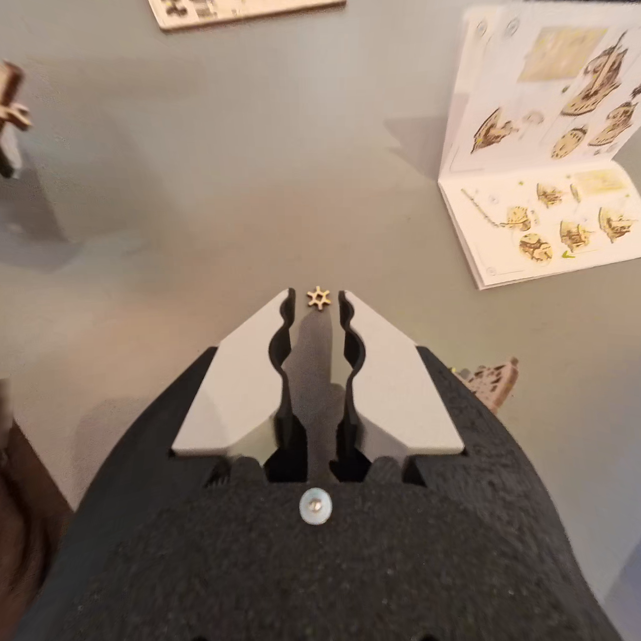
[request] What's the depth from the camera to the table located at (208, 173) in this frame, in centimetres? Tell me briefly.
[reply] About 18.7cm.
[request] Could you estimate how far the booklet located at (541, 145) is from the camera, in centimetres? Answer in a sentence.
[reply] The camera is 20.1cm from the booklet located at (541, 145).
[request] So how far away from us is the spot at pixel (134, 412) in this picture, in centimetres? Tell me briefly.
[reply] Somewhere near 14.4cm.
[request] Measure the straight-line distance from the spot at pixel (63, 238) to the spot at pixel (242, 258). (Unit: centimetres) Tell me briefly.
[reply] roughly 10.7cm
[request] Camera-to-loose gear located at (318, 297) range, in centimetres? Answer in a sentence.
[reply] It's 17.3cm away.
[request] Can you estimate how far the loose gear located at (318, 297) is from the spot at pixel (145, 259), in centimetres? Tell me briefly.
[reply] Close to 11.0cm.
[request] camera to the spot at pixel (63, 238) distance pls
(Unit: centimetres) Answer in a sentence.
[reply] I'd say 16.4cm.
